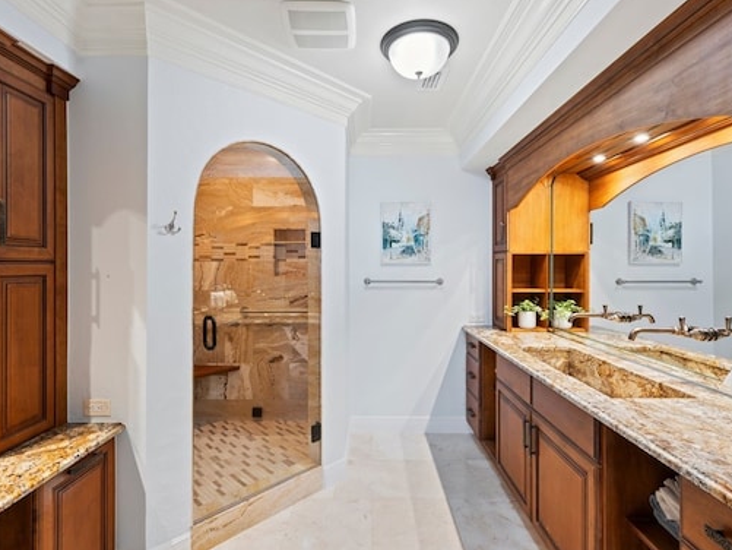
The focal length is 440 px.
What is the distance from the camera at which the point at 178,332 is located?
216cm

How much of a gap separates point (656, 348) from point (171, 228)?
262cm

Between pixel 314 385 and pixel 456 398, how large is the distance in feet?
5.31

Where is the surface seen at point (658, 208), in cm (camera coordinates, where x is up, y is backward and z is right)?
(37, -246, 163)

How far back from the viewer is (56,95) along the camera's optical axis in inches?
78.0

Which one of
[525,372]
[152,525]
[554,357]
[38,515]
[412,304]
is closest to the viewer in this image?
[38,515]

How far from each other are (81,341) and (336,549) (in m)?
1.63

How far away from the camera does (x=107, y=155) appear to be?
2.05 metres

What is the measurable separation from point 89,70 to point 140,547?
2.21 metres

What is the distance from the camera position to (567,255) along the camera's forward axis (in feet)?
11.3

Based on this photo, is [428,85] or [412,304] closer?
[428,85]

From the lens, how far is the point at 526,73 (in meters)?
2.26

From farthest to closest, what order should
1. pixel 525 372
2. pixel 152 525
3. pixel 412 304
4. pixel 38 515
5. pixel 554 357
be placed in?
pixel 412 304, pixel 554 357, pixel 525 372, pixel 152 525, pixel 38 515

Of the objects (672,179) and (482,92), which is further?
(482,92)

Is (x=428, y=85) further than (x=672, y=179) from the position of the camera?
Yes

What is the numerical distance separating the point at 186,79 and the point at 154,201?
0.63m

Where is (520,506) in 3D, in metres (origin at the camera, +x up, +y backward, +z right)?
(-1.34, -2.54, 0.90)

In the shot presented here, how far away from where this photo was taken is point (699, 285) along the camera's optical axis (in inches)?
85.2

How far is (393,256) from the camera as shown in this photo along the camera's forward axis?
401 cm

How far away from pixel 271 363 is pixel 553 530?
9.80 feet

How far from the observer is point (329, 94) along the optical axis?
2.85 meters

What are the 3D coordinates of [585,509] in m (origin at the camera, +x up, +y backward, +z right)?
(-0.94, -1.76, 0.88)

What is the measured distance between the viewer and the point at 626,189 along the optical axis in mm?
2730
